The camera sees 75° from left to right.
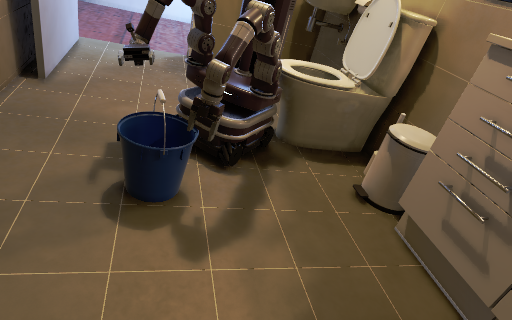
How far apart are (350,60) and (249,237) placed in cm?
124.1

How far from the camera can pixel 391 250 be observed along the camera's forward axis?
53.43 inches

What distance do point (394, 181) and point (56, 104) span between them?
169.8 centimetres

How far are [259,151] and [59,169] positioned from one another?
36.66 inches

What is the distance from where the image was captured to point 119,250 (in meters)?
1.04

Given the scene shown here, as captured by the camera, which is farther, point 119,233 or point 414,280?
point 414,280

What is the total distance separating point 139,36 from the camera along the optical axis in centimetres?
135.7

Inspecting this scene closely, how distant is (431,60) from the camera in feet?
5.47

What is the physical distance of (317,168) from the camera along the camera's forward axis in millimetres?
1785

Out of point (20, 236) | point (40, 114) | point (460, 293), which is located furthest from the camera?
point (40, 114)

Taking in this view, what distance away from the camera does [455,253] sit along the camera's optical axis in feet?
3.68

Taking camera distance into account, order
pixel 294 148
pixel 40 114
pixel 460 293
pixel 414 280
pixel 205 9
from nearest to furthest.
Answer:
pixel 460 293 → pixel 414 280 → pixel 205 9 → pixel 40 114 → pixel 294 148

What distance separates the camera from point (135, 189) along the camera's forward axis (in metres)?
1.23

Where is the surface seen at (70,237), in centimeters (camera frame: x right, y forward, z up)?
(-57.9, 103.8, -24.2)

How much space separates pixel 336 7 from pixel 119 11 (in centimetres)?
262.6

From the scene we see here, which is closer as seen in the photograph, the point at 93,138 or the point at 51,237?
the point at 51,237

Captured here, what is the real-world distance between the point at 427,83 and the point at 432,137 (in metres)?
0.36

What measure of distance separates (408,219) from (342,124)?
2.243ft

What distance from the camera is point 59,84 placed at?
1.89 m

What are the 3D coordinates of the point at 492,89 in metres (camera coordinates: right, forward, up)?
(0.744, 1.045, 0.222)

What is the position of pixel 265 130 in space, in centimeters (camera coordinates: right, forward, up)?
(5.1, 177.3, 15.7)

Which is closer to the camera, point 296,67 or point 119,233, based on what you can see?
point 119,233

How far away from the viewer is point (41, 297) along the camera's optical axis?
861mm
